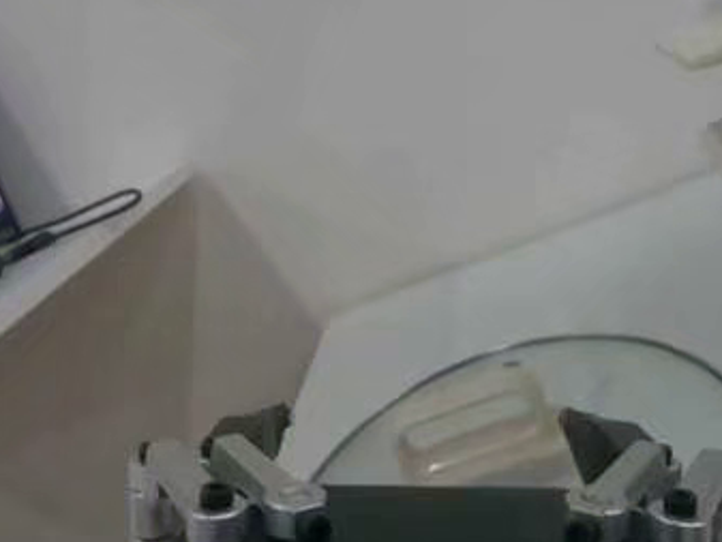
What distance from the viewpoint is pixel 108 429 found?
0.87 m

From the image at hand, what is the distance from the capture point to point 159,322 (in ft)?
2.61

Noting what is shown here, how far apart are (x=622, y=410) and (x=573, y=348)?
0.08 meters

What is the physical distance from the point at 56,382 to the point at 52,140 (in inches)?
11.58

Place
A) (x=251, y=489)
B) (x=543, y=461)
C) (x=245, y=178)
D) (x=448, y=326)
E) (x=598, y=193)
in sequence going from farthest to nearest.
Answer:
1. (x=245, y=178)
2. (x=598, y=193)
3. (x=448, y=326)
4. (x=543, y=461)
5. (x=251, y=489)

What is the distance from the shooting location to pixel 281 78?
0.66m

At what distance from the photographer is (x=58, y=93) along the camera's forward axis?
70.3 centimetres

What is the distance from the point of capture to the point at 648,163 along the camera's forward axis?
0.64m

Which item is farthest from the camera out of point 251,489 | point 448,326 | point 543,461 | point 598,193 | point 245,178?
point 245,178

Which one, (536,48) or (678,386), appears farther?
(536,48)

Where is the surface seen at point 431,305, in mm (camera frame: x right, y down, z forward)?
(66, 31, 653)

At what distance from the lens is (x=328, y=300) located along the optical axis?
2.463 feet

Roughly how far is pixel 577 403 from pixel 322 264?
0.36 m

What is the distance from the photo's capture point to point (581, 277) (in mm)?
571

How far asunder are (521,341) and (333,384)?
0.17m

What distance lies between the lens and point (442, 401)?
1.293 ft

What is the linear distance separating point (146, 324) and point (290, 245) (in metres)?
0.20

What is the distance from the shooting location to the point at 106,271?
2.539 feet

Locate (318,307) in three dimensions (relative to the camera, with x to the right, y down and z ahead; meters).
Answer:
(-0.044, 0.038, 0.755)

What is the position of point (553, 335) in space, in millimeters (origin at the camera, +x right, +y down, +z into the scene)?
(142, 47, 513)

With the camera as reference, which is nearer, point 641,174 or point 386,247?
point 641,174

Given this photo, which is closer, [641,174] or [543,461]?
[543,461]

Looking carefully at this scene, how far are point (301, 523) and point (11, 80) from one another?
2.250 ft
